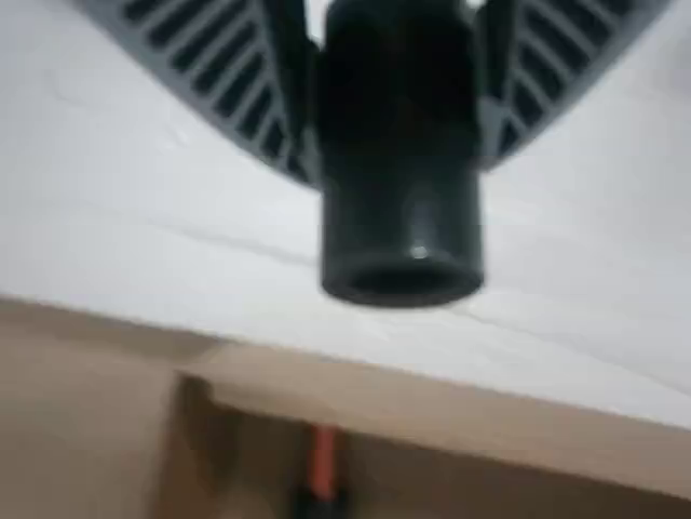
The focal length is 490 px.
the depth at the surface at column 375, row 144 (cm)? 10.5
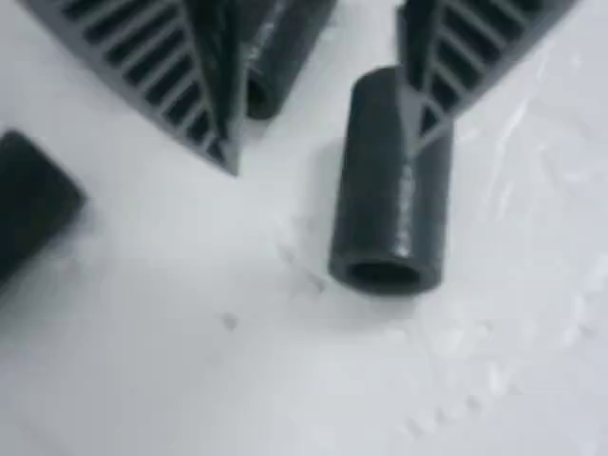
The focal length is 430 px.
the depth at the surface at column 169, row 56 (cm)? 6.7
